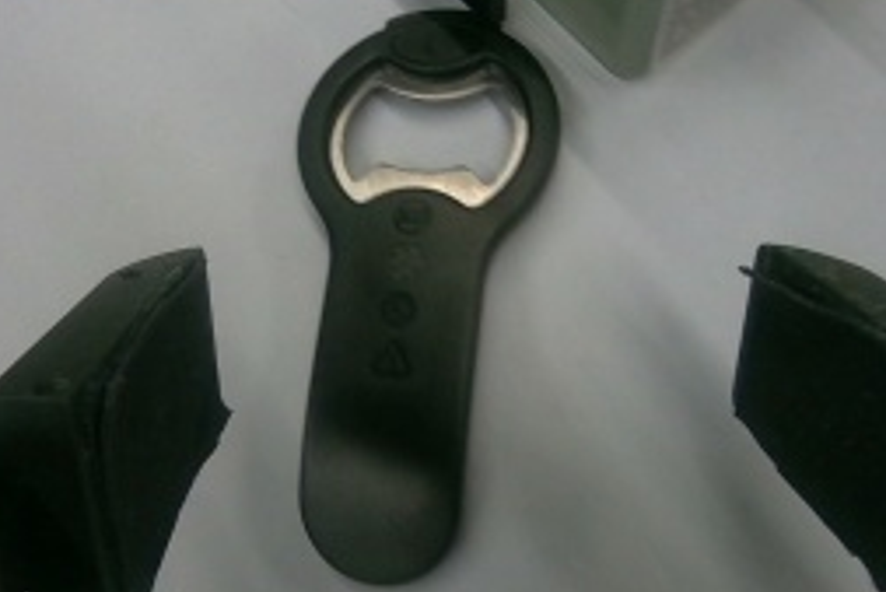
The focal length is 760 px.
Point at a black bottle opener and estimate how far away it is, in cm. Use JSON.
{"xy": [414, 222], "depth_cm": 12.9}
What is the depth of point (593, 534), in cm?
11.5
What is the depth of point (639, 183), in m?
0.130
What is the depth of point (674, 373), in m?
0.120
